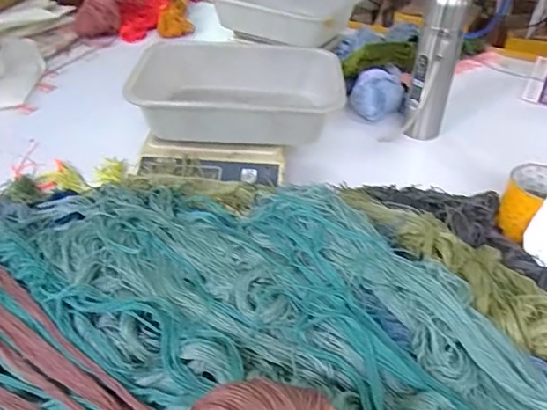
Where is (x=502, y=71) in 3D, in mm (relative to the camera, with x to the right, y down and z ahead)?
(474, -276, 1048)

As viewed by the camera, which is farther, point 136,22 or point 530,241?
point 136,22

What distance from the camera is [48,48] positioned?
41.20 inches

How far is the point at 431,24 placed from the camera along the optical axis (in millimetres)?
745

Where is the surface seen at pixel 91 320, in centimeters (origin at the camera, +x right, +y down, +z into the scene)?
(-16.0, 10.2, 44.5)

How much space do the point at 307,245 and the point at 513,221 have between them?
0.30 metres

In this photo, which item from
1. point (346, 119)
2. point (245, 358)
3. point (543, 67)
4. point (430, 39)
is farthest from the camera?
point (543, 67)

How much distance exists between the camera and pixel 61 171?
2.381ft

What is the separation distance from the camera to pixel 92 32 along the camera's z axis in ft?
3.65

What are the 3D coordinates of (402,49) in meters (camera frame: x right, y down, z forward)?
(0.244, -0.295, 0.960)

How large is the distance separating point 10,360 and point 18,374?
1.6cm

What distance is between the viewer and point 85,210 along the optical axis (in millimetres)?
527

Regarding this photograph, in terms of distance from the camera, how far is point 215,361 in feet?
1.35

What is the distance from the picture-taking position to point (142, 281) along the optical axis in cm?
46.4

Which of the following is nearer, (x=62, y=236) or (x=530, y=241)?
(x=62, y=236)

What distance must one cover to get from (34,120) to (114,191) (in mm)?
411

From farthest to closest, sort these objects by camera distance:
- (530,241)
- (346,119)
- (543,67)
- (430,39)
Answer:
(543,67)
(346,119)
(430,39)
(530,241)

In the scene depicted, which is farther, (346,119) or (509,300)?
(346,119)

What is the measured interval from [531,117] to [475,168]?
0.21m

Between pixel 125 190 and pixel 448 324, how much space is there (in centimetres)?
35.6

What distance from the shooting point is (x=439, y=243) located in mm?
512

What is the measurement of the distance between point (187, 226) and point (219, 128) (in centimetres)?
17.5

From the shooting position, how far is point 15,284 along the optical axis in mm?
470
